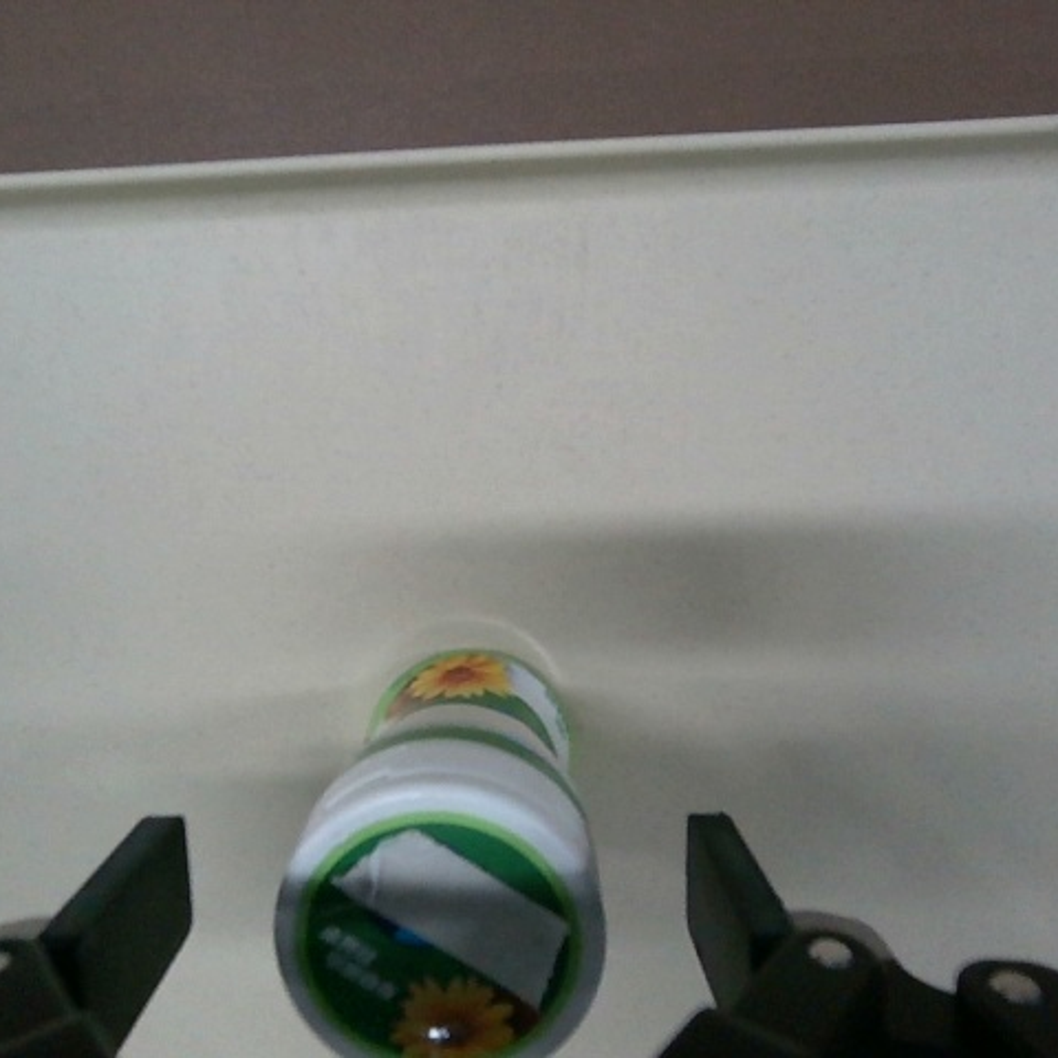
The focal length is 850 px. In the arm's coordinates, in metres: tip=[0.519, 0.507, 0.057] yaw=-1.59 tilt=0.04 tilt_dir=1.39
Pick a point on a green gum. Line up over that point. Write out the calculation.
Green gum: at (448, 871)
Where the gripper would land: (441, 821)
Offset right in the picture ~ 0.004 m
Offset up in the picture ~ 0.003 m
Picture right, in the arm's axes = (cos(yaw), sin(yaw)) = (cos(-1.59), sin(-1.59)) = (-0.019, -1.000)
Picture up, in the arm's axes = (-sin(yaw), cos(yaw)) = (1.000, -0.019)
Move = offset right * picture right + offset up * picture up = 0.004 * (-0.019, -1.000) + 0.003 * (1.000, -0.019) = (0.003, -0.004) m
Target = tip + move = (0.519, 0.507) + (0.003, -0.004) = (0.522, 0.503) m
Distance to move = sqrt(0.003**2 + (-0.004)**2) = 0.005 m
Lined up already (within 0.02 m)? 0.005 < 0.02, so yes
